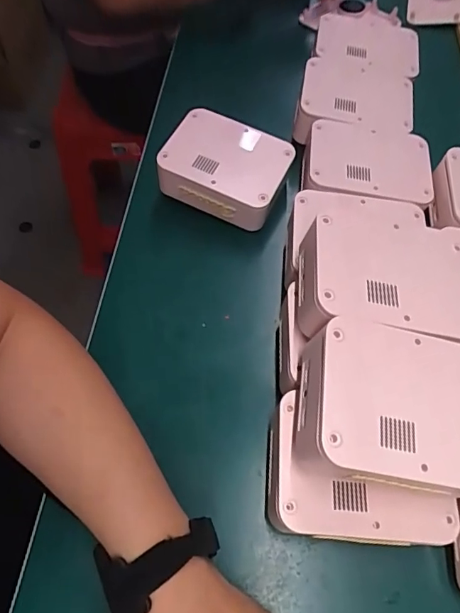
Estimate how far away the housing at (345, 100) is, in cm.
52.9
